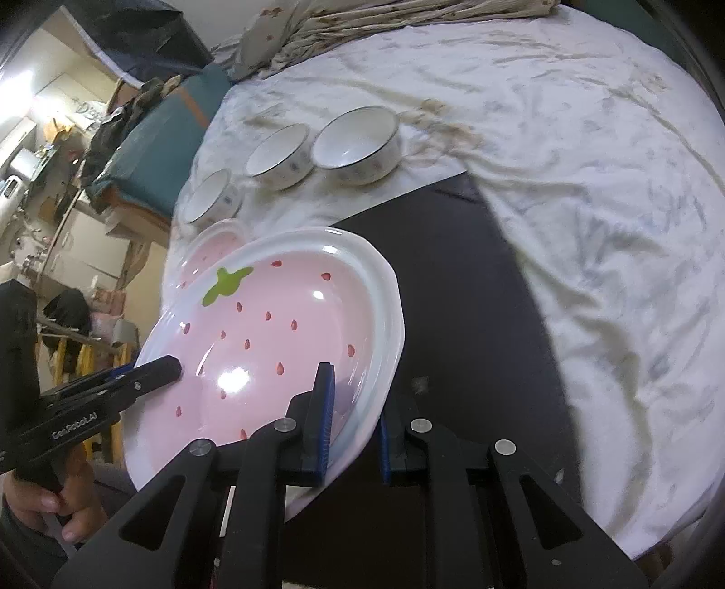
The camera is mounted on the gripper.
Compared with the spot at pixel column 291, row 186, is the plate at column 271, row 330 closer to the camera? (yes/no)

Yes

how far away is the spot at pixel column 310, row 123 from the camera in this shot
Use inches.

15.9 in, roughly.

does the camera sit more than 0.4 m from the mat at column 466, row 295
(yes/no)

No

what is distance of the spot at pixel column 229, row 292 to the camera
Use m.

I'd say 0.192 m.

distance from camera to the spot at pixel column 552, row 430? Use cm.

The depth is 14.8 cm.

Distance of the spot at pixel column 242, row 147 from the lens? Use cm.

The depth is 48.2 cm.

